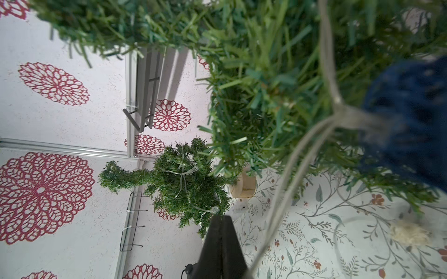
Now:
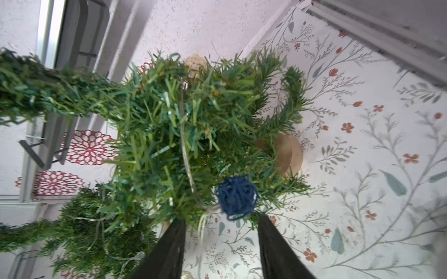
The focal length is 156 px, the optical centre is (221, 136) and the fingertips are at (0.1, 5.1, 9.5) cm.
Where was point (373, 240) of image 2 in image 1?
out of view
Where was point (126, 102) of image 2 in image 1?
[224, 21]
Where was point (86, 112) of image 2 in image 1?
[179, 42]
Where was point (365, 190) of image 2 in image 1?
out of view
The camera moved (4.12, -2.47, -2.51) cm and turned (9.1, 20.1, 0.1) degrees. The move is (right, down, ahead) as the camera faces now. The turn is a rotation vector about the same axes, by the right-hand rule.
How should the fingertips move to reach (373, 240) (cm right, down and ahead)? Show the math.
In image 1: out of view, so can't triangulate
Depth ≈ 21.5 cm
Right of the camera ≈ 21.0 cm
Down from the camera ≈ 13.4 cm
From the fingertips = (right, down, depth) - fingertips = (21.0, 13.4, 21.5) - (0.1, 5.1, 9.5) = (20.9, 8.3, 12.0) cm
Between the fingers? no
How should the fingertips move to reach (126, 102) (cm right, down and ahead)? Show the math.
In image 1: (224, 21)
Lens distortion: small
Without the rotation = (224, 21) rotated by (-9.1, -20.1, -0.1) degrees = (170, 51)
Parallax in y = 51 - 102 = -51 px
Pixels from centre = 51 - 136 = -85 px
Depth = (focal length × move down - pixels from centre × move ahead) / parallax = (156 × (-2.47) - (-85) × (-2.51)) / (-51) = (-385.32 - 213.35) / (-51) = -598.67 / (-51) = 11.7 cm
Right of the camera ≈ -7.2 cm
Down from the camera ≈ -2.4 cm
From the fingertips = (right, down, depth) - fingertips = (-7.2, -2.4, 11.7) - (0.1, 5.1, 9.5) = (-7.3, -7.5, 2.2) cm
Between the fingers? no
